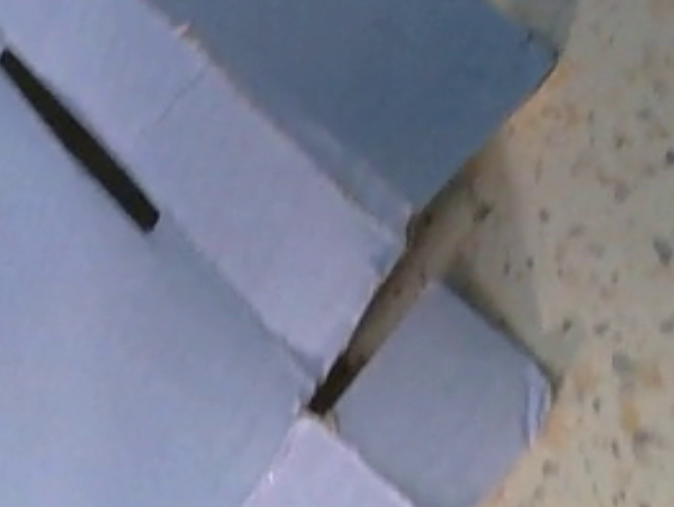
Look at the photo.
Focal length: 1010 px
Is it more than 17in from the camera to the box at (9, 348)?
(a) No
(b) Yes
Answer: a
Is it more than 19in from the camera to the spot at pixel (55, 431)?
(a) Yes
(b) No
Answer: b
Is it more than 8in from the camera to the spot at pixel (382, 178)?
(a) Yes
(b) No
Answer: b
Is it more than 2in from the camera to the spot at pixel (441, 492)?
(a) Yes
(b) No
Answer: a
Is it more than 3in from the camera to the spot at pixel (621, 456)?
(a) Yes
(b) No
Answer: a
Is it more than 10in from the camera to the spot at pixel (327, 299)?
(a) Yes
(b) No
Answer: b
